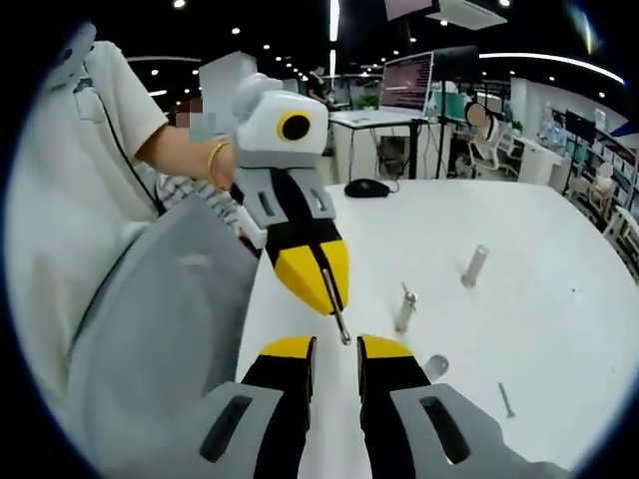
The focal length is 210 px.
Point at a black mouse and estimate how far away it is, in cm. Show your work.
Location: (360, 189)
Endpoints: (344, 188), (388, 188)
Apparent size = 388 - 344 = 44 px
True size ≈ 10.7 cm
Distance from the camera = focal length · true size / apparent size = 210 · 10.7 / 44 = 51.1 cm
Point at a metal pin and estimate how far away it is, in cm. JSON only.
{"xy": [326, 278], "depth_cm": 12.9}
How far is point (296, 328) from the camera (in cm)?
24.4
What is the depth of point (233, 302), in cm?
28.4
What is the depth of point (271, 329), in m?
0.24
